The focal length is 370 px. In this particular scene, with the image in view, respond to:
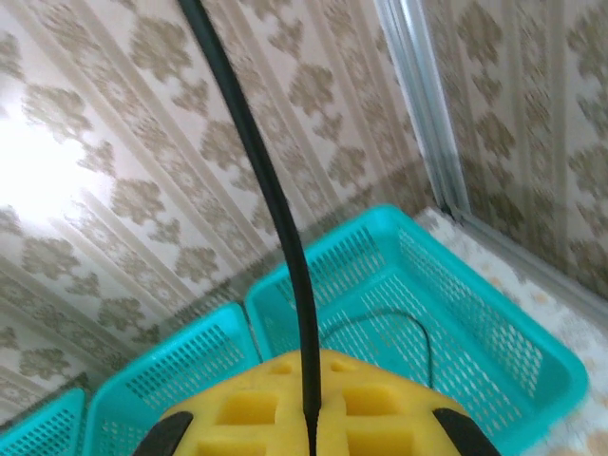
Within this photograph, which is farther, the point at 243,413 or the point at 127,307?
the point at 127,307

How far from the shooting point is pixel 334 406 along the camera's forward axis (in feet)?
0.22

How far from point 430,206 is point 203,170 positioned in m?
0.41

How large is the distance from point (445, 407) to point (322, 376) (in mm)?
24

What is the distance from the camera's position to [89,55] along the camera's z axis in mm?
405

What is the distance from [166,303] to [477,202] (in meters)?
0.55

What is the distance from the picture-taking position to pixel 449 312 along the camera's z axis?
19.34 inches

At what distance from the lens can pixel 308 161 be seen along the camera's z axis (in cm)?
55.9

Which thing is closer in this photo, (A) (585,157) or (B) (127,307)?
(A) (585,157)

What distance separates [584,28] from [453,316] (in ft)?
1.10

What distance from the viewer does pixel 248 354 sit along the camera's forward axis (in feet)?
1.67

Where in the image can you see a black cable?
(269, 185)

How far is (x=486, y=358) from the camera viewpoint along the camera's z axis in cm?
43.7

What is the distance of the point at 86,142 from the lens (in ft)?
1.46

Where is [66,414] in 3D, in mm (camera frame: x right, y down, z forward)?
(-376, 293, 574)

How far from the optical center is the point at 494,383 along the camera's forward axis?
0.42 m

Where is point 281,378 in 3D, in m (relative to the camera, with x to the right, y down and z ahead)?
(-0.005, 0.031, 0.076)

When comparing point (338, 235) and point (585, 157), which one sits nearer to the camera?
point (585, 157)
